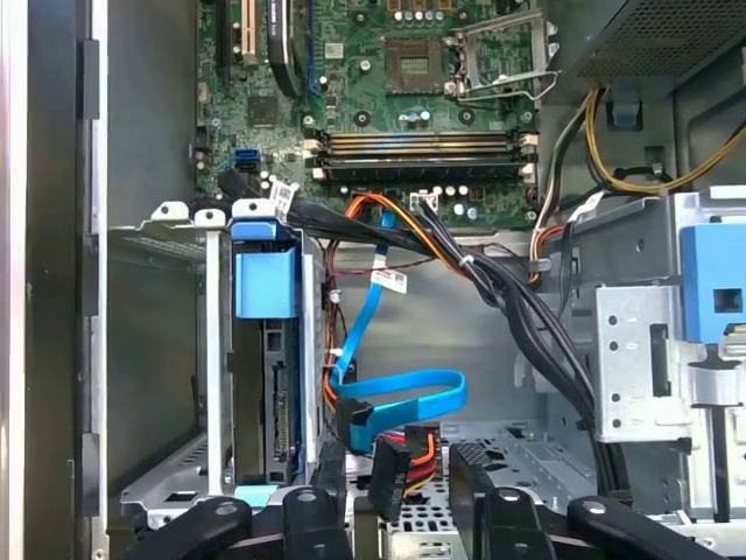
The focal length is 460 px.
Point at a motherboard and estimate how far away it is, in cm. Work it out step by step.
Location: (328, 96)
Endpoints: (198, 114), (535, 114)
Span in pixels = 535 - 198 = 337 px
Real span ≈ 24.2 cm
Distance from the camera = focal length · real span / span in pixels = 460 · 24.2 / 337 = 33.0 cm
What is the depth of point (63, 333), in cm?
16.9
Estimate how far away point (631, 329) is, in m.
0.18
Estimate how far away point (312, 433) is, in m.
0.20
